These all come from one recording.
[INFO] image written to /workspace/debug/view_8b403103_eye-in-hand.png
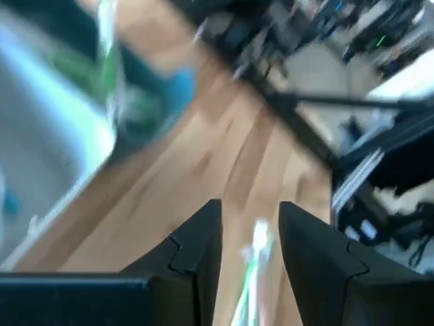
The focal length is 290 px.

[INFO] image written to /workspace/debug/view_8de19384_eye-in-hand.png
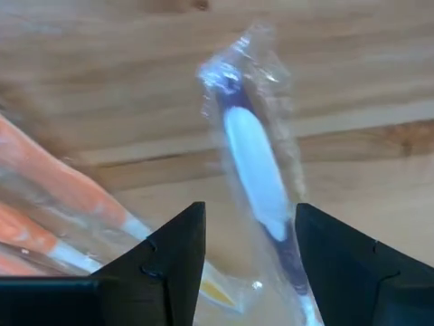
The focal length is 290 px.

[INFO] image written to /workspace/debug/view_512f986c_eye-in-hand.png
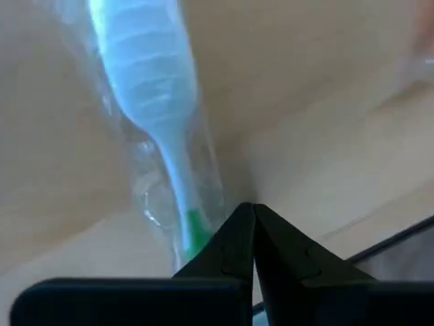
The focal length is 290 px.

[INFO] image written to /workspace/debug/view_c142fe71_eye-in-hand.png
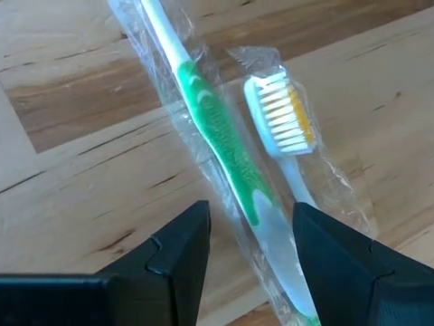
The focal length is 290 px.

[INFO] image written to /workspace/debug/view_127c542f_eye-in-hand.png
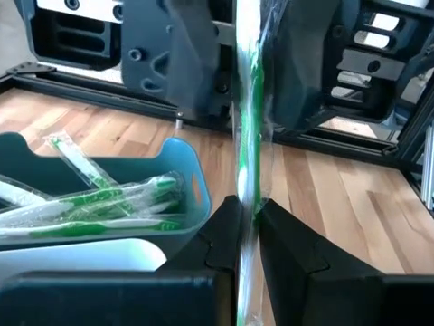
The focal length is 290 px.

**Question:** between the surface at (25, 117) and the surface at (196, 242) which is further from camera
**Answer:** the surface at (25, 117)

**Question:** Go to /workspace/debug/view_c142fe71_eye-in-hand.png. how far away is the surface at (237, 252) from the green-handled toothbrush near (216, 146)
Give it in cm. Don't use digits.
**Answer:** four centimetres

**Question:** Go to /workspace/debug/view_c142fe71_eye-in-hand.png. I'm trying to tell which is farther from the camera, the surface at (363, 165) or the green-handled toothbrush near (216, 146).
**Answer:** the surface at (363, 165)

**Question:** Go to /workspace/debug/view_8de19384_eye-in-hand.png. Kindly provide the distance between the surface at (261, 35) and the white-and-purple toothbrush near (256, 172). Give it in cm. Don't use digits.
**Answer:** five centimetres

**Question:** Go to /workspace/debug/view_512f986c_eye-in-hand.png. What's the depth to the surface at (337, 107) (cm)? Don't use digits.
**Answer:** eight centimetres

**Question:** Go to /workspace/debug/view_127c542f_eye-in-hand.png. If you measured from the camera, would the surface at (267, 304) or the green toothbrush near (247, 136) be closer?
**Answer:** the green toothbrush near (247, 136)

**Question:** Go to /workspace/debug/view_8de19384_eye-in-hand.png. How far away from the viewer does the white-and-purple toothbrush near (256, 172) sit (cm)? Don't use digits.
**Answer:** eleven centimetres

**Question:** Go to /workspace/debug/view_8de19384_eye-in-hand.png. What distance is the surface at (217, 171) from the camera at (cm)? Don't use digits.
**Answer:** eleven centimetres

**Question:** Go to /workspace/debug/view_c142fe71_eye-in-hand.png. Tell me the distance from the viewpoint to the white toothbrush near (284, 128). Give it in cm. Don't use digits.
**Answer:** ten centimetres

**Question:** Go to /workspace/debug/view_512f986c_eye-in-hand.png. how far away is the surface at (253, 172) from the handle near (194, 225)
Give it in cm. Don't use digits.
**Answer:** three centimetres

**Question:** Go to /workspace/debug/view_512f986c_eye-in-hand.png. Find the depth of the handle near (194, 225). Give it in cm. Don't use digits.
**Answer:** ten centimetres

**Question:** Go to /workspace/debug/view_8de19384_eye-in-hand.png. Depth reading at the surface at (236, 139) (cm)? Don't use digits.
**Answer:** ten centimetres

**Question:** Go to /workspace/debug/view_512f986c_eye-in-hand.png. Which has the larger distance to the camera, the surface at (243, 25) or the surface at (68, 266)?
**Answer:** the surface at (68, 266)

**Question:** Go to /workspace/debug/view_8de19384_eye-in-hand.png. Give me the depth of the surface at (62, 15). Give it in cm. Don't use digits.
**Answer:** eight centimetres

